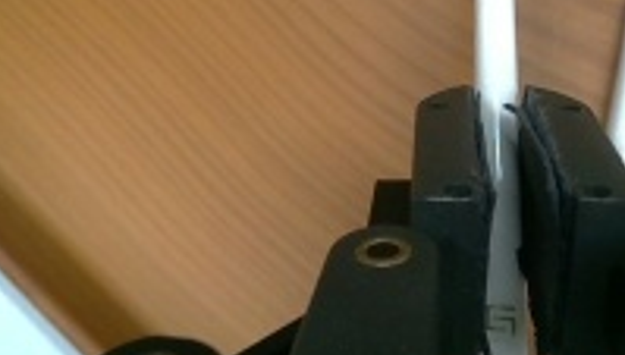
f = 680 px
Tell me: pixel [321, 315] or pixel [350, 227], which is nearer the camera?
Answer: When pixel [321, 315] and pixel [350, 227] are compared by distance to the camera, the closer is pixel [321, 315].
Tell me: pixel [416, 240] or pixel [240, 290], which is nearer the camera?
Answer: When pixel [416, 240] and pixel [240, 290] are compared by distance to the camera, the closer is pixel [416, 240].
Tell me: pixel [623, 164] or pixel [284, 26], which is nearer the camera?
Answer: When pixel [623, 164] and pixel [284, 26] are compared by distance to the camera, the closer is pixel [623, 164].
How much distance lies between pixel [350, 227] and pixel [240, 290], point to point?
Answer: Going straight from pixel [350, 227] to pixel [240, 290] covers 2.3 cm.
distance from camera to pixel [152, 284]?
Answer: Looking through the camera, pixel [152, 284] is about 13.3 cm away.
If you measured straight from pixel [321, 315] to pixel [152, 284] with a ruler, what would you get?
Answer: A straight line from pixel [321, 315] to pixel [152, 284] would be 7.4 cm long.
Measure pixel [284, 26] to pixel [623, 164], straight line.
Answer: Pixel [623, 164] lies at a distance from pixel [284, 26] of about 7.9 cm.
